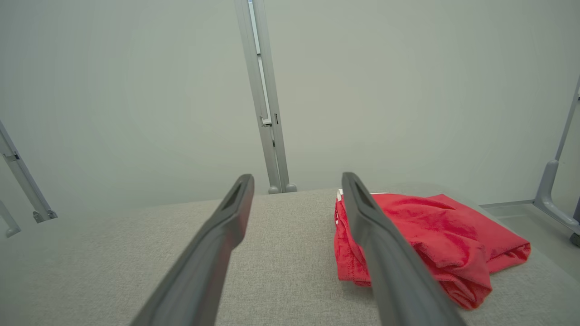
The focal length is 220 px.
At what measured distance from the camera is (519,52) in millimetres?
636

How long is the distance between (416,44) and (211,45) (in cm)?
60.6

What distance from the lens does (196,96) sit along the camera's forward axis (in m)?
0.724

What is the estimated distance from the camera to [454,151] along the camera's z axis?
29.57 inches

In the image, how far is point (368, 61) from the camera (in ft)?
2.201

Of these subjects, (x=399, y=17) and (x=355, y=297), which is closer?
(x=355, y=297)

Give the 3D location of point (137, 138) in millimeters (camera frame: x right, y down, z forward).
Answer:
(-544, -89, 785)

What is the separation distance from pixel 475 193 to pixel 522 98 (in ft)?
1.128

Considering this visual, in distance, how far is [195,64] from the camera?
0.688m

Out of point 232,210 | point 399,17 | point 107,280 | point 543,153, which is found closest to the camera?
point 232,210

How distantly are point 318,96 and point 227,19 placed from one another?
0.350 meters

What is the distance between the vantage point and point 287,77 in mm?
700

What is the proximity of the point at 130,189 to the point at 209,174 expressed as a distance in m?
0.333

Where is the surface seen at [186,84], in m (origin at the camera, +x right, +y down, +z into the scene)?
(-0.332, -0.252, 0.711)

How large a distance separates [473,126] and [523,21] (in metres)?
0.324

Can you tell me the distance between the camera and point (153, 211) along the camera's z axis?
51.9 centimetres

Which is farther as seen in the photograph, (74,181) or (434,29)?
(74,181)

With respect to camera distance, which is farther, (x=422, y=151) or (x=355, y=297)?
(x=422, y=151)

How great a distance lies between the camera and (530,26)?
23.94 inches

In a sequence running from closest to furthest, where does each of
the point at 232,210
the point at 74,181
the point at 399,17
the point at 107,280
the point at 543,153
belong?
the point at 232,210 → the point at 107,280 → the point at 399,17 → the point at 543,153 → the point at 74,181

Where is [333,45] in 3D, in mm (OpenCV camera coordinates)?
(126, -349, 661)

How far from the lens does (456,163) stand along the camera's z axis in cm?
76.4

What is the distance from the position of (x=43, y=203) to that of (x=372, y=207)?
1.388 m
